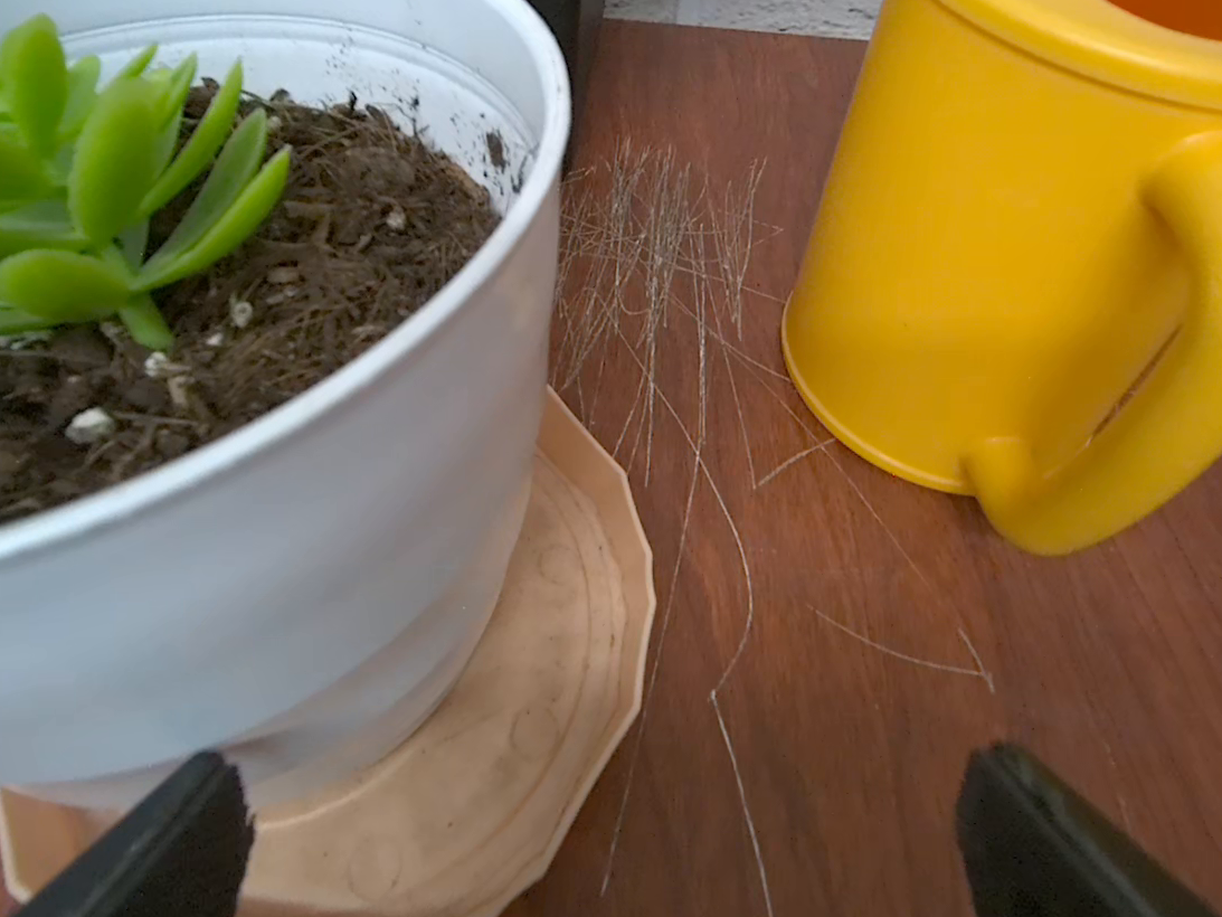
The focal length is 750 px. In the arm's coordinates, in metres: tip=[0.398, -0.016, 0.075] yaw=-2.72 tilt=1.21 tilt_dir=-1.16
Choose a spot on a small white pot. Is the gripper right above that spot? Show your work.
Small white pot: pixel (255, 603)
Where the gripper would land: (605, 900)
Gap right in the image ≈ -0.037 m
Gap up in the image ≈ 0.008 m
Image right, in the arm's axes = (cos(yaw), sin(yaw)) = (cos(-2.72), sin(-2.72)) = (-0.912, -0.409)
Image up, in the arm's axes = (-sin(yaw), cos(yaw)) = (0.409, -0.912)
Move = gap right × image right + gap up × image up = -0.037 × (-0.912, -0.409) + 0.008 × (0.409, -0.912) = (0.037, 0.008) m
Goal = tip + move = (0.398, -0.016) + (0.037, 0.008) = (0.435, -0.008) m
Distance to move = √(0.037² + 0.008²) = 0.038 m
Lined up (within 0.02 m)? 0.038 ≥ 0.02, so no
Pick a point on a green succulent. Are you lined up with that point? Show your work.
Green succulent: pixel (46, 164)
Where the gripper would land: (605, 900)
Gap right in the image ≈ -0.093 m
Gap up in the image ≈ 0.077 m
Image right, in the arm's axes = (cos(yaw), sin(yaw)) = (cos(-2.72), sin(-2.72)) = (-0.912, -0.409)
Image up, in the arm's axes = (-sin(yaw), cos(yaw)) = (0.409, -0.912)
Move = gap right × image right + gap up × image up = -0.093 × (-0.912, -0.409) + 0.077 × (0.409, -0.912) = (0.116, -0.032) m
Goal = tip + move = (0.398, -0.016) + (0.116, -0.032) = (0.514, -0.048) m
Distance to move = √(0.116² + (-0.032)²) = 0.120 m
Lined up (within 0.02 m)? 0.120 ≥ 0.02, so no
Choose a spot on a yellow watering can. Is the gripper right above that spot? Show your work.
Yellow watering can: pixel (1052, 309)
Where the gripper would land: (605, 900)
Gap right in the image ≈ 0.094 m
Gap up in the image ≈ 0.090 m
Image right, in the arm's axes = (cos(yaw), sin(yaw)) = (cos(-2.72), sin(-2.72)) = (-0.912, -0.409)
Image up, in the arm's axes = (-sin(yaw), cos(yaw)) = (0.409, -0.912)
Move = gap right × image right + gap up × image up = 0.094 × (-0.912, -0.409) + 0.090 × (0.409, -0.912) = (-0.049, -0.121) m
Goal = tip + move = (0.398, -0.016) + (-0.049, -0.121) = (0.349, -0.137) m
Distance to move = √((-0.049)² + (-0.121)²) = 0.131 m
Lined up (within 0.02 m)? 0.131 ≥ 0.02, so no
